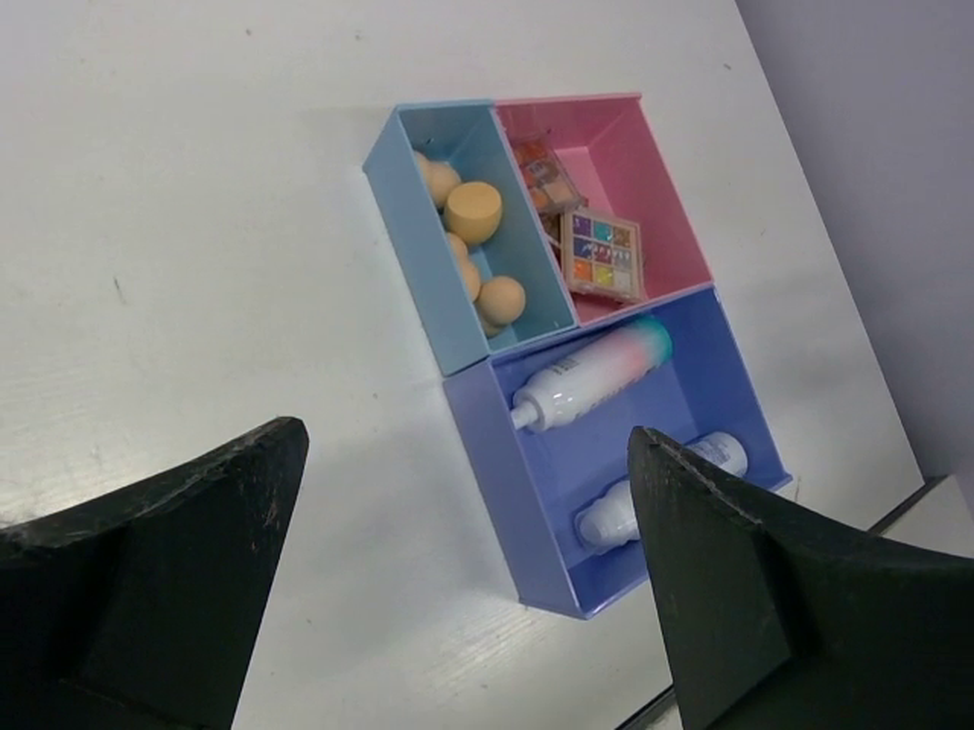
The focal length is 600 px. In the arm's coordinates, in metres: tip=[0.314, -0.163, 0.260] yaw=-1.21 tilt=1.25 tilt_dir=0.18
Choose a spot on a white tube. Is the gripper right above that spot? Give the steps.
White tube: at (563, 391)
Spot straight below the gripper: (282, 510)
Offset right in the picture ≈ 0.171 m
Offset up in the picture ≈ 0.086 m
Picture right, in the arm's axes = (cos(yaw), sin(yaw)) = (cos(-1.21), sin(-1.21)) = (0.353, -0.936)
Picture up, in the arm's axes = (-sin(yaw), cos(yaw)) = (0.936, 0.353)
Move = offset right · picture right + offset up · picture up = 0.171 · (0.353, -0.936) + 0.086 · (0.936, 0.353) = (0.141, -0.130) m
Target = tip + move = (0.314, -0.163) + (0.141, -0.130) = (0.455, -0.293) m
Distance to move = √(0.141² + (-0.130)²) = 0.192 m
Lined up (within 0.02 m)? 0.192 ≥ 0.02, so no
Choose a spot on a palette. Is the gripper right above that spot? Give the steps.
Palette: at (600, 244)
Spot straight below the gripper: (282, 510)
Offset right in the picture ≈ 0.212 m
Offset up in the picture ≈ 0.214 m
Picture right, in the arm's axes = (cos(yaw), sin(yaw)) = (cos(-1.21), sin(-1.21)) = (0.353, -0.936)
Picture up, in the arm's axes = (-sin(yaw), cos(yaw)) = (0.936, 0.353)
Move = offset right · picture right + offset up · picture up = 0.212 · (0.353, -0.936) + 0.214 · (0.936, 0.353) = (0.275, -0.123) m
Target = tip + move = (0.314, -0.163) + (0.275, -0.123) = (0.589, -0.286) m
Distance to move = √(0.275² + (-0.123)²) = 0.301 m
Lined up (within 0.02 m)? 0.301 ≥ 0.02, so no
